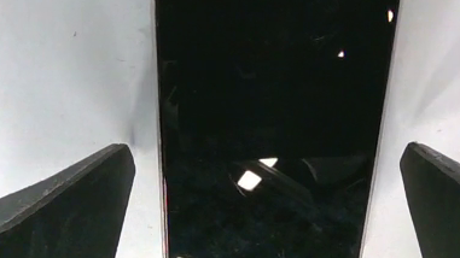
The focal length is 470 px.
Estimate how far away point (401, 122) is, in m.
0.160
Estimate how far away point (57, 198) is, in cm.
9.9
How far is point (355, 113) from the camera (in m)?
0.152
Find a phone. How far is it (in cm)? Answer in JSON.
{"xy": [283, 63], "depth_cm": 14.4}
